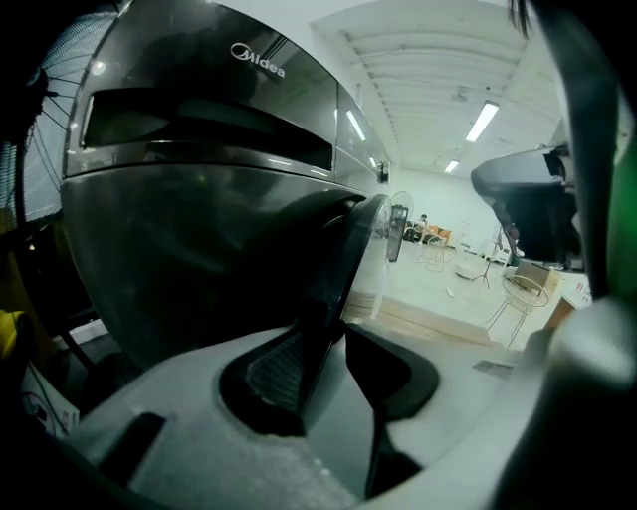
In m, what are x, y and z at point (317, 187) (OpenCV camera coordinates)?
(-0.007, -0.064, 0.139)

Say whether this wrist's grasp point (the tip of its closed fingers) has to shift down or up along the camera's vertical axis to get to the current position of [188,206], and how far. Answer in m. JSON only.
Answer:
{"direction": "up", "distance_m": 0.079}

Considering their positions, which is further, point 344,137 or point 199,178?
point 344,137

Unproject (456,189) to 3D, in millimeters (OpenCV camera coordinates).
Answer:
(4278, -2064, 3701)

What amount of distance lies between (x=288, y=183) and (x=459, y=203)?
230.48 inches

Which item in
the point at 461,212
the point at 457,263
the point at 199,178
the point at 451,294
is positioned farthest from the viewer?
the point at 461,212

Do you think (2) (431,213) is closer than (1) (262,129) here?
No

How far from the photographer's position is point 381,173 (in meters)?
0.337

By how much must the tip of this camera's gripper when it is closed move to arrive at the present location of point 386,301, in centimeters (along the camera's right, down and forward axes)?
(56.9, 38.9, 117.9)

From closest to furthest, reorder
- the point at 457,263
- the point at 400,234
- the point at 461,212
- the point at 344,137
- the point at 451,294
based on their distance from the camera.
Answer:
the point at 344,137 → the point at 451,294 → the point at 400,234 → the point at 457,263 → the point at 461,212

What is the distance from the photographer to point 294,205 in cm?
12.2

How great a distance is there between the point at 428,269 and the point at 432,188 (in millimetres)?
3509

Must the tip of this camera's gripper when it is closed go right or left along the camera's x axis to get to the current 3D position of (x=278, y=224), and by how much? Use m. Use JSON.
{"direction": "left", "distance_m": 0.044}

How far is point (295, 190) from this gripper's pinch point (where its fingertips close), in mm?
112

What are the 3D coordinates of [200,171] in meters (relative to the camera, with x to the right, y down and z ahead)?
(-0.068, -0.045, 0.063)

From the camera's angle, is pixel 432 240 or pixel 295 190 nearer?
pixel 295 190

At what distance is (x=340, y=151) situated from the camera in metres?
0.157

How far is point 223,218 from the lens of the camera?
81 millimetres

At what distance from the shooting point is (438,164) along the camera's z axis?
381.9 cm

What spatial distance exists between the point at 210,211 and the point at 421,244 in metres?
5.115

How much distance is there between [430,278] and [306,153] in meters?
2.714

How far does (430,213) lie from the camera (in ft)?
14.362

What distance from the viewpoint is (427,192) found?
431.4cm

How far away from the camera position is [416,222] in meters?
4.642

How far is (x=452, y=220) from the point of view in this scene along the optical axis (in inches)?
155.43

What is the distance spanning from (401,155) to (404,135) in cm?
146.3

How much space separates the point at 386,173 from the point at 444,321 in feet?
4.877
